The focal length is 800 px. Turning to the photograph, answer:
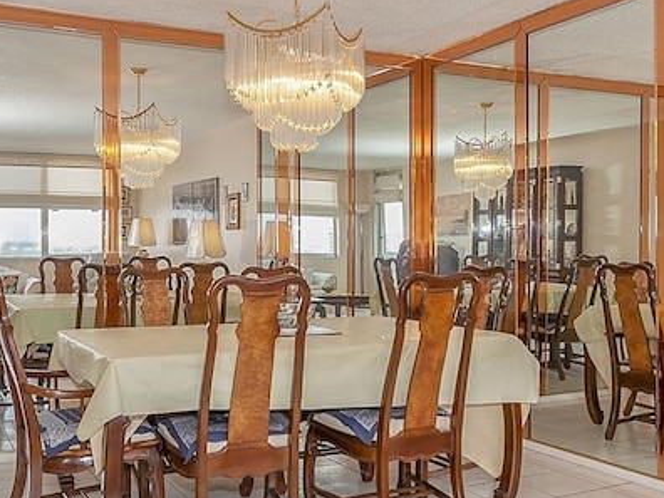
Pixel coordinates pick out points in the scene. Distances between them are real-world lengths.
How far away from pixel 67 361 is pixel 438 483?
193 centimetres

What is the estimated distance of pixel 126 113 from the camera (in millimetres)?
4806

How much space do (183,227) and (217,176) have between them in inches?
17.1

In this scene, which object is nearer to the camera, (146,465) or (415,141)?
(146,465)

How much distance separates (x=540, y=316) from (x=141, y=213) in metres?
2.51

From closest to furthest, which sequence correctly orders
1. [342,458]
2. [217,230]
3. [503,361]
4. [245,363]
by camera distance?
1. [245,363]
2. [503,361]
3. [342,458]
4. [217,230]

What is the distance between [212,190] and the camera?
529cm

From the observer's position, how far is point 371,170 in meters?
5.95

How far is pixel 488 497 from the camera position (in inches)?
153

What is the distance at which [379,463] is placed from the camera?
3.21 m

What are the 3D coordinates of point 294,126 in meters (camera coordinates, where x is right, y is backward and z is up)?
(-0.18, -3.79, 0.58)

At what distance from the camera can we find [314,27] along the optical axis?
3.67 metres

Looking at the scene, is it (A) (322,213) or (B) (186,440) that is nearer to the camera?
(B) (186,440)

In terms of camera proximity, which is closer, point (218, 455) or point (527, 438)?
point (218, 455)

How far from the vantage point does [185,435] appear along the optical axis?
3068 millimetres

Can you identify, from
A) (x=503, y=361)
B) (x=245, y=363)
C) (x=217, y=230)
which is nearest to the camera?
(x=245, y=363)

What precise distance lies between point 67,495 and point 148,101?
2.53m

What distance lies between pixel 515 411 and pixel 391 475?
788 millimetres

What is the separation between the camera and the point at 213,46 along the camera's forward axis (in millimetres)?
5094

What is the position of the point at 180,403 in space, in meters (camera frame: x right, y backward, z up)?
(-0.57, -2.99, -0.58)

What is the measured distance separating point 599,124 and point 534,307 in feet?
3.85

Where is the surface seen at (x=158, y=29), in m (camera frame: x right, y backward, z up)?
(-1.07, -4.89, 1.35)

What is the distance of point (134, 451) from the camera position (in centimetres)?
298
